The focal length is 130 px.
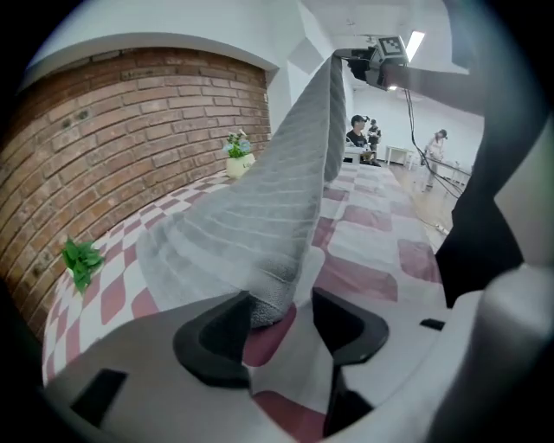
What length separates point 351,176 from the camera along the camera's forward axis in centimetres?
38.6

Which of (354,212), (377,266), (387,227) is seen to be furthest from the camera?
(354,212)

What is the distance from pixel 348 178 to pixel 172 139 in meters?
0.72

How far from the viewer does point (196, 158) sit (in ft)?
1.75

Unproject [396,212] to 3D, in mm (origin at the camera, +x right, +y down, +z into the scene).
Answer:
(227, -22, 204)

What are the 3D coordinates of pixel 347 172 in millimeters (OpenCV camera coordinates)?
(246, -187, 427)

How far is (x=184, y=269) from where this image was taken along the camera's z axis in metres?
0.12

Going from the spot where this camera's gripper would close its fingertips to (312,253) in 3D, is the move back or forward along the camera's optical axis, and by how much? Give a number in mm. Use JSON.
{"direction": "forward", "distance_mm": 43}

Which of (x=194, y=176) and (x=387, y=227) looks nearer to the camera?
(x=387, y=227)

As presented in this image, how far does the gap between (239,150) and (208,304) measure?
1.630ft

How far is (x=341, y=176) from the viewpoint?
397 mm

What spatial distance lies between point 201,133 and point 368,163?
2.15 metres

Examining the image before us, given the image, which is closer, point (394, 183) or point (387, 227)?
point (387, 227)

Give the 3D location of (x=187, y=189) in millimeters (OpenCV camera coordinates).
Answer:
(-385, -145, 469)

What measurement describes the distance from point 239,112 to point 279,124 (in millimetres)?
336

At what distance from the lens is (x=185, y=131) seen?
445 mm

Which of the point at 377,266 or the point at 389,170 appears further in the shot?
the point at 389,170

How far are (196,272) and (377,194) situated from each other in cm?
38.5

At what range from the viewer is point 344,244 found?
160mm

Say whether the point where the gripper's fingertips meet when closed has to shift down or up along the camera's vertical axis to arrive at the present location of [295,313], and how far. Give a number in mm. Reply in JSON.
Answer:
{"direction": "down", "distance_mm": 24}

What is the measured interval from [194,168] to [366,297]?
74.8 cm

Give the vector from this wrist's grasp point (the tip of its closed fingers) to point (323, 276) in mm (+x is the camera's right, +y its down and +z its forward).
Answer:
(37, 2, 17)

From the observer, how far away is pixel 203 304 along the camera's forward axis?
65 millimetres

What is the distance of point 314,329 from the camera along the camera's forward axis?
8.7 cm

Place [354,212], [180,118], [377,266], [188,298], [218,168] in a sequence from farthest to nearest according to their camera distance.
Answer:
[218,168] > [180,118] > [354,212] > [377,266] > [188,298]

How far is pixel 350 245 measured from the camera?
15.7cm

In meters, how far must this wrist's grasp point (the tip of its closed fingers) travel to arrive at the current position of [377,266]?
0.11
